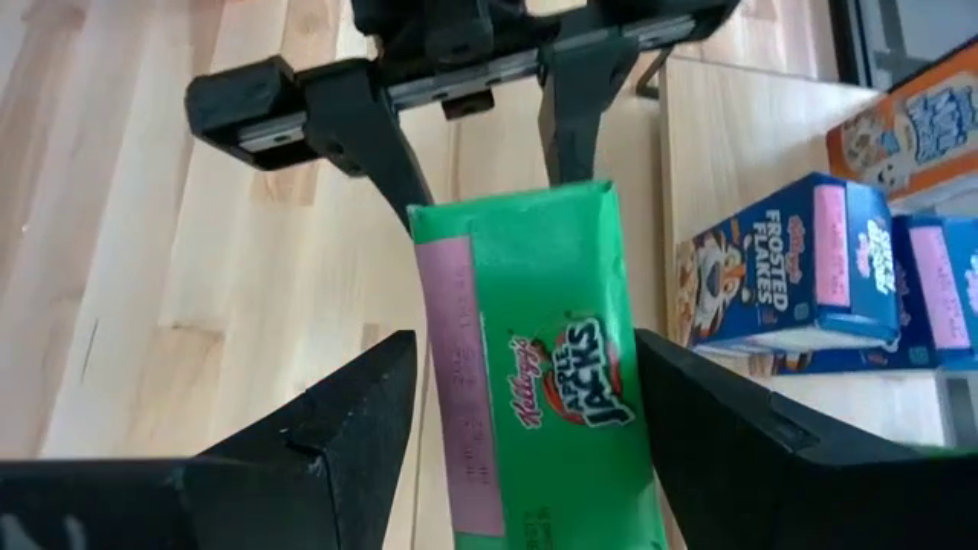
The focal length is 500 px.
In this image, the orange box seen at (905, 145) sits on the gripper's right.
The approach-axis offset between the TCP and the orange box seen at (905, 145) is 23.4cm.
